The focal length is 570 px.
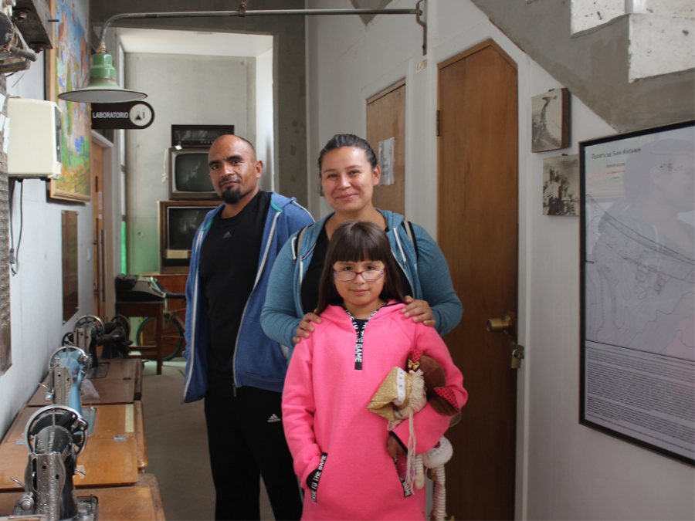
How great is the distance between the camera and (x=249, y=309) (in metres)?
2.07

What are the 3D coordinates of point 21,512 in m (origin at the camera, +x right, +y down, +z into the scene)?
(-0.80, 0.62, 1.39)

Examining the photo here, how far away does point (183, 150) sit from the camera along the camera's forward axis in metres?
6.21

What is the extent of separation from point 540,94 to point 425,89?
0.94m

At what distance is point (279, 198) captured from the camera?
2250 millimetres

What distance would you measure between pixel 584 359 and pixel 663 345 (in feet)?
0.95

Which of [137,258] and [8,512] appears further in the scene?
[137,258]

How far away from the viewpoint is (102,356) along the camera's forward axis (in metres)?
3.37

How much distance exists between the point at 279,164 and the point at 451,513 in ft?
11.0

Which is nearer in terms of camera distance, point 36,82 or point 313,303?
point 313,303

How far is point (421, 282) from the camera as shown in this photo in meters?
1.63

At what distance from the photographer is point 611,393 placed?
1514mm

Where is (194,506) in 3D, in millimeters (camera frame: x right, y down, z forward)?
(-847, 1360, 3133)

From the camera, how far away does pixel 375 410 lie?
1380 millimetres

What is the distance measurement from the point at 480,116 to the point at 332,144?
842 millimetres

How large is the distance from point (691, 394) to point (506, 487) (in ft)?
3.30

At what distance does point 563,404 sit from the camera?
1729 mm

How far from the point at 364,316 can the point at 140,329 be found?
526cm

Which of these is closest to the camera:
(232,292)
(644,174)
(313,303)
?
(644,174)

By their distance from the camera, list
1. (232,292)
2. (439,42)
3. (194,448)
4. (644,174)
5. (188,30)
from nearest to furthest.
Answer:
(644,174)
(232,292)
(439,42)
(194,448)
(188,30)

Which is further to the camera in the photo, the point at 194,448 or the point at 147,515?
the point at 194,448

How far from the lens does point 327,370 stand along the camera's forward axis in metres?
1.46

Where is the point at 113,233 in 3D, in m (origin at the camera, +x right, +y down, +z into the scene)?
(-2.30, -0.27, 5.58)
